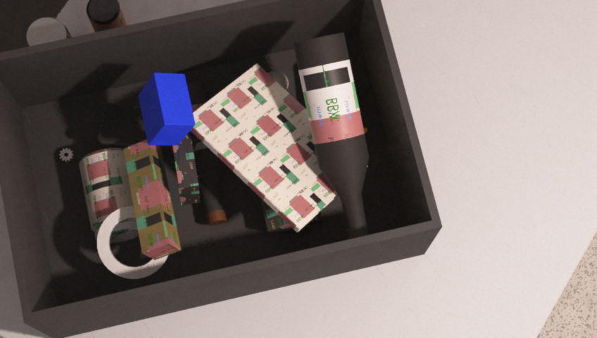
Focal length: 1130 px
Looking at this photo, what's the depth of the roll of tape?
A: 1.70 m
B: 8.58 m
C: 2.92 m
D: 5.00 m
A
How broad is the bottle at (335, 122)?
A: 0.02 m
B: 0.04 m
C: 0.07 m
C
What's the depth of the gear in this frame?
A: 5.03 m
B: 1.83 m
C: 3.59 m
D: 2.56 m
B
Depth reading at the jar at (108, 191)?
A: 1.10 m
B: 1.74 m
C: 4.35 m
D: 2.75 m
B
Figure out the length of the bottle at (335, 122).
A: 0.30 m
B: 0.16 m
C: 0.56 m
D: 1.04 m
A
